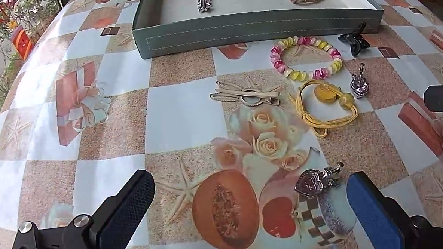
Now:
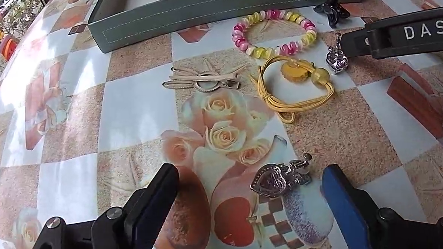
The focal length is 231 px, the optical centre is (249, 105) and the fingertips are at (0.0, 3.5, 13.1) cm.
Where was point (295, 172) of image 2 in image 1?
[329, 176]
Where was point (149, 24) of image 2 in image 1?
[191, 37]
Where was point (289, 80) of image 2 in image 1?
[321, 101]
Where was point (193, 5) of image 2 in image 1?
[235, 25]
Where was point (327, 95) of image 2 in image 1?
[353, 116]
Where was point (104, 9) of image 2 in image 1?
[142, 16]
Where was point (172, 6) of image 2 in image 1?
[214, 23]
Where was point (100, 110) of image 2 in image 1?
[145, 114]
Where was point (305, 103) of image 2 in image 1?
[335, 122]
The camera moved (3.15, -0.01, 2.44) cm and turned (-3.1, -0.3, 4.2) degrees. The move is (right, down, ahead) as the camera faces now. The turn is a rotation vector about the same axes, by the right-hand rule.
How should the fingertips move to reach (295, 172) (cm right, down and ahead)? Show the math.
Match in image 1: (329, 176)
Lens distortion: too large to triangulate
Depth: about 11.8 cm
Right of the camera = (x - centre x) * depth / focal length = (295 - 249) * 11.8 / 231 = 2.3 cm
Down from the camera = (y - centre y) * depth / focal length = (172 - 105) * 11.8 / 231 = 3.4 cm
Offset = (right, down, depth) - fingertips = (2.3, 3.4, 11.8) - (0.0, 3.5, 13.1) = (2.3, -0.1, -1.3) cm
Between the fingers? maybe
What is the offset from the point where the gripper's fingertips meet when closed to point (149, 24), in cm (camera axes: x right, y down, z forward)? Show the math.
Match in image 1: (191, 37)
Lens distortion: too large to triangulate
Depth: about 18.5 cm
Right of the camera: about -9.1 cm
Down from the camera: about -7.4 cm
Offset = (right, down, depth) - fingertips = (-9.1, -7.4, 18.5) - (0.0, 3.5, 13.1) = (-9.1, -10.9, 5.4) cm
Between the fingers? no
